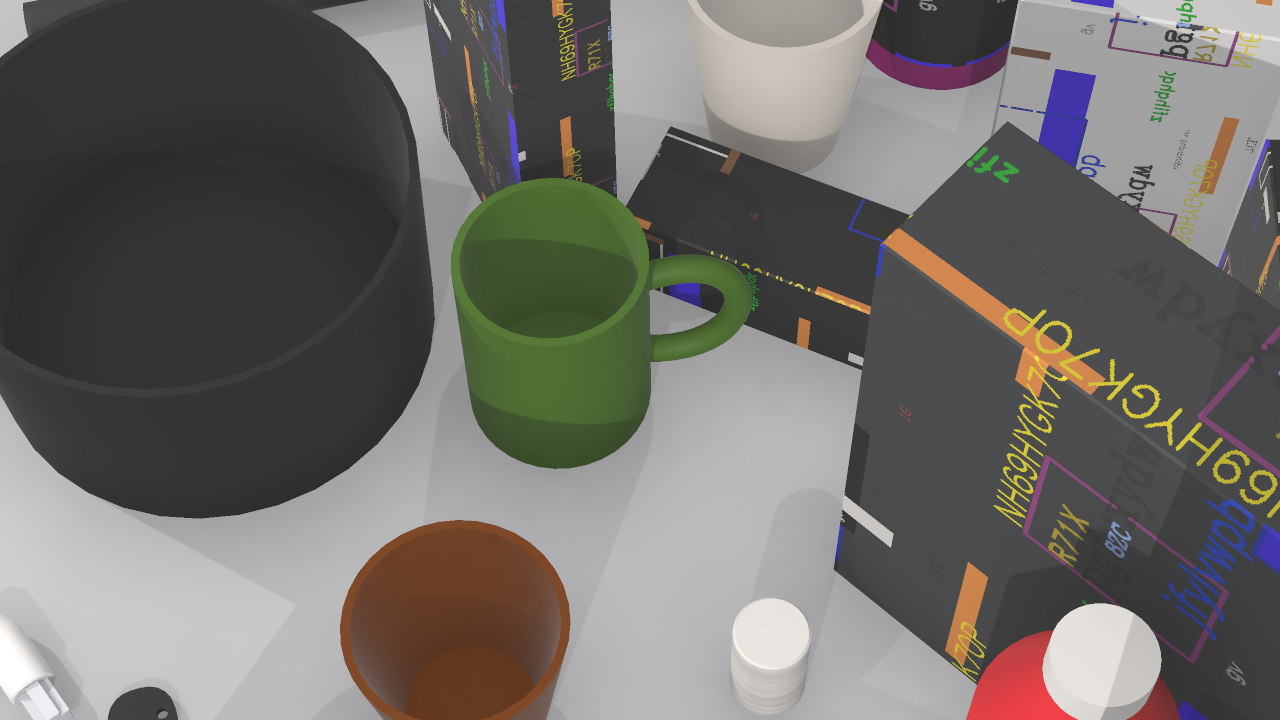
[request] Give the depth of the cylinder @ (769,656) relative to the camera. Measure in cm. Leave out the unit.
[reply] 77.5
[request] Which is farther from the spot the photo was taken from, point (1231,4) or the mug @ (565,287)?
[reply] mug @ (565,287)
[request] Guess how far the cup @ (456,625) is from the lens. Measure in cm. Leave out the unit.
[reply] 80.8
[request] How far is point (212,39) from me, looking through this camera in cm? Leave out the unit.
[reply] 87.2
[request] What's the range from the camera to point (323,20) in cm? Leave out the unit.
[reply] 84.3
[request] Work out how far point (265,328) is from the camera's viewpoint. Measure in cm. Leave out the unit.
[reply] 88.5
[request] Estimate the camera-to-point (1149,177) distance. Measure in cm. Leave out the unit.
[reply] 82.2
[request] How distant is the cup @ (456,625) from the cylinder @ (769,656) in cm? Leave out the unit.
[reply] 11.1
